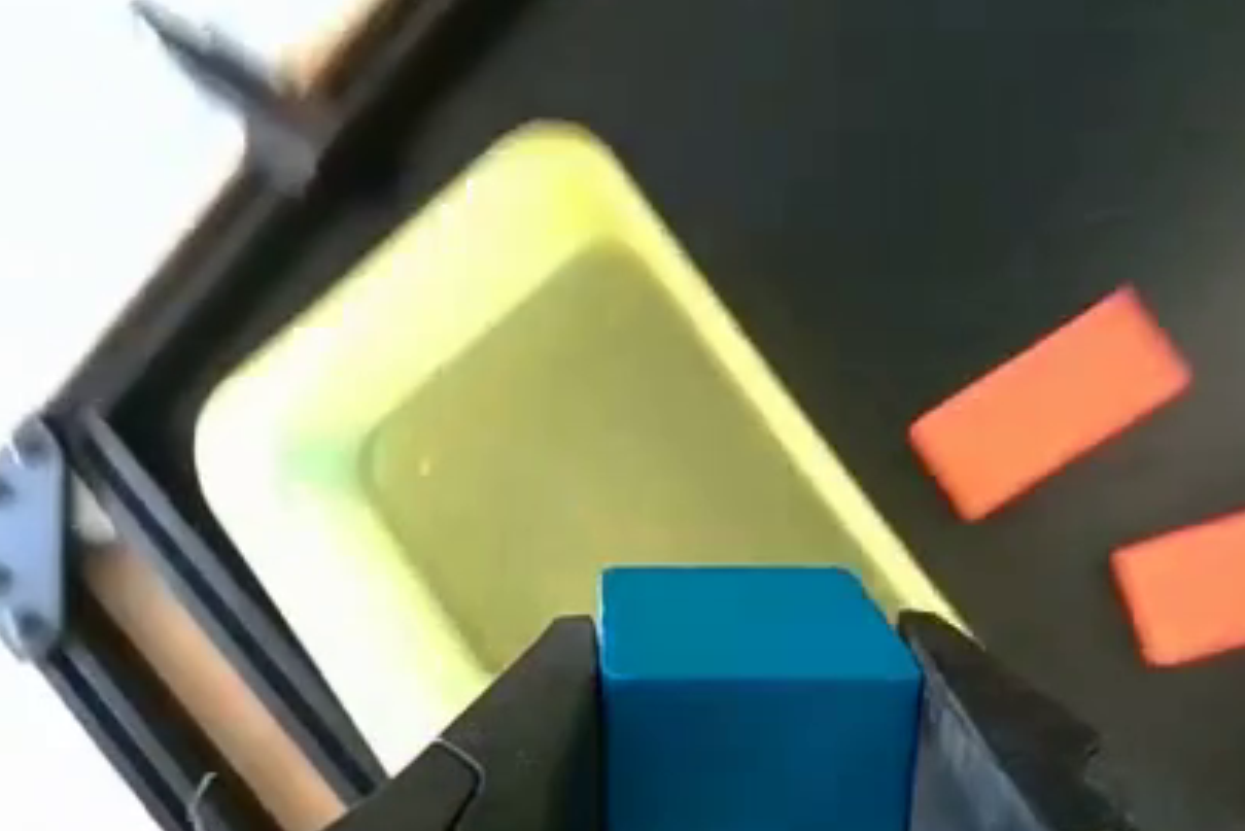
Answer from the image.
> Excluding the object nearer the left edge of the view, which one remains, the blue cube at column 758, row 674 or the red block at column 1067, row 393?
The red block.
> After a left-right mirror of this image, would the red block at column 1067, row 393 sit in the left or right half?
Left.
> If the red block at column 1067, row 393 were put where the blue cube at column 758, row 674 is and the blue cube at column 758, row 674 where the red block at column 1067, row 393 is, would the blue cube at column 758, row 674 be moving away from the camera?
Yes.
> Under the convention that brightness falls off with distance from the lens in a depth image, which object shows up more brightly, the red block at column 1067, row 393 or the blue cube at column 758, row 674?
The blue cube.
